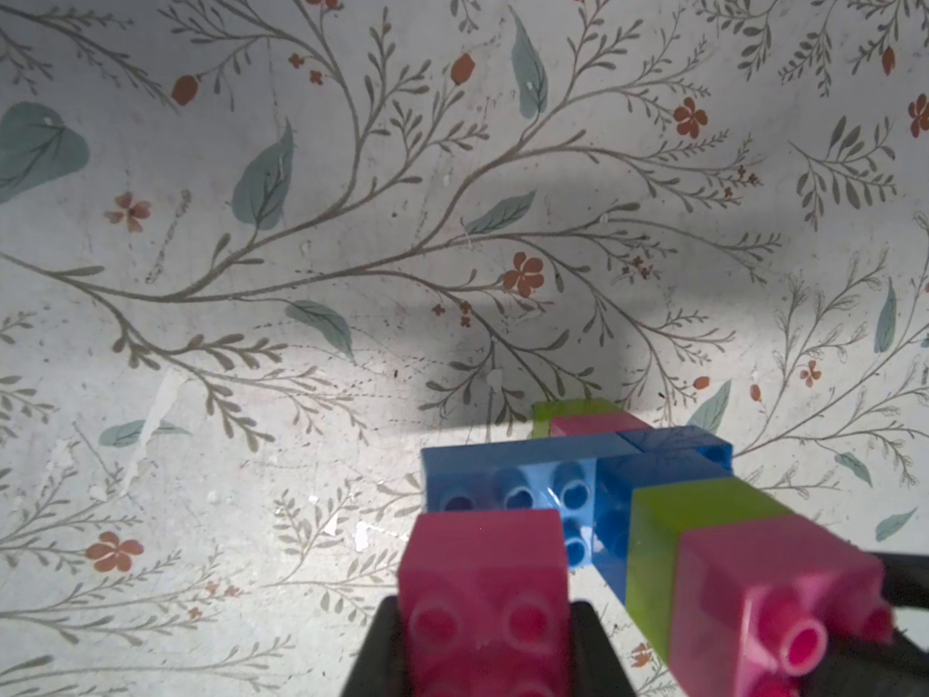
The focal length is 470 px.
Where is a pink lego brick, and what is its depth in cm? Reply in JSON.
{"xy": [483, 570], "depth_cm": 8.4}
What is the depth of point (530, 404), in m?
0.188
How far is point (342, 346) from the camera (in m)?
0.164
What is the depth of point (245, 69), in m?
0.143
